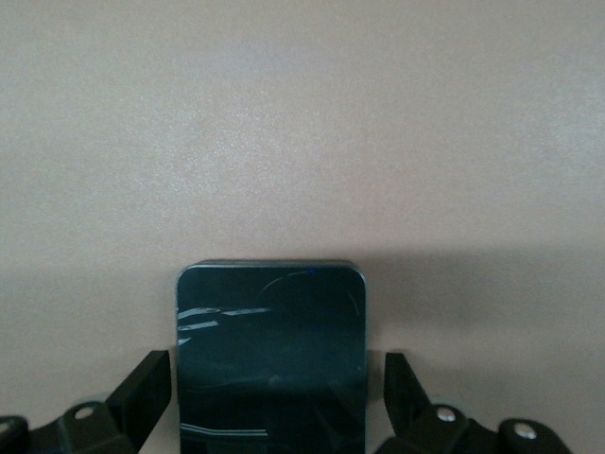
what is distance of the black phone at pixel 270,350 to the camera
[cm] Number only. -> 14.1
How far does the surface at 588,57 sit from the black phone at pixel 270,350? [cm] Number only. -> 17.1
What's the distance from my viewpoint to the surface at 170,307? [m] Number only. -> 0.155
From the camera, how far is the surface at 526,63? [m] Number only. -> 0.146
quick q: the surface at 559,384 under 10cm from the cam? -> no
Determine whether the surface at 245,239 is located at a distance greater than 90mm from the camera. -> yes
